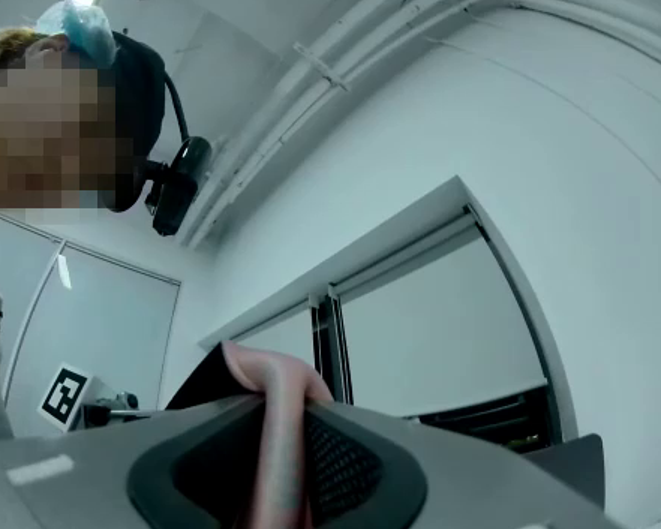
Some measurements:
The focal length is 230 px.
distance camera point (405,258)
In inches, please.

~37.4 in

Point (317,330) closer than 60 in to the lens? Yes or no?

Yes

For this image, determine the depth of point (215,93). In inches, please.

~58.6 in

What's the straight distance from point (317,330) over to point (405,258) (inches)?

~20.8 in

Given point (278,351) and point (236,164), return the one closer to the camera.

Point (278,351)

